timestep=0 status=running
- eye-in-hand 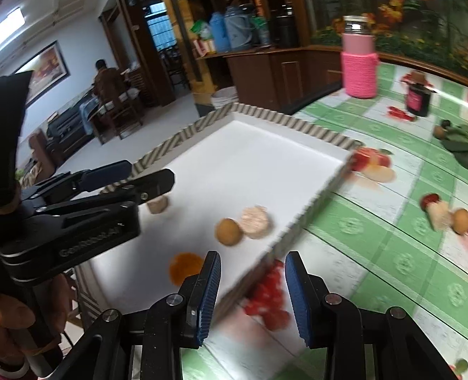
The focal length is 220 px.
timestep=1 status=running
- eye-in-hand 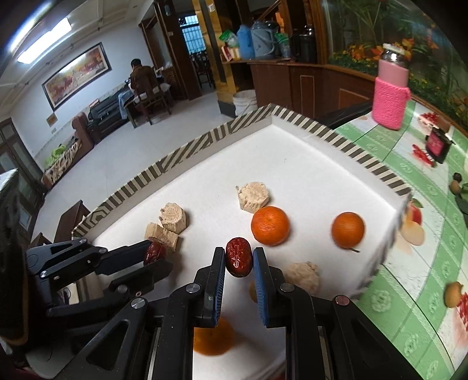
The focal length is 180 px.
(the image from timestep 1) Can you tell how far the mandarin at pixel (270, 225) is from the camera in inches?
5.4
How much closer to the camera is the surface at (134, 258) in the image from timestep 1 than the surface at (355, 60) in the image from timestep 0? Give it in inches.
8.0
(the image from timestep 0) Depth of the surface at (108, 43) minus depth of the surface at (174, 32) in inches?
61.6
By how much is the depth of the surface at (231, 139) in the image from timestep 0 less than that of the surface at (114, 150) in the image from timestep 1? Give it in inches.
80.5
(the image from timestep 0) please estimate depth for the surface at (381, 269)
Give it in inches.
5.8
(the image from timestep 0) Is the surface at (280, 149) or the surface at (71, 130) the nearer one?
surface at (280, 149)
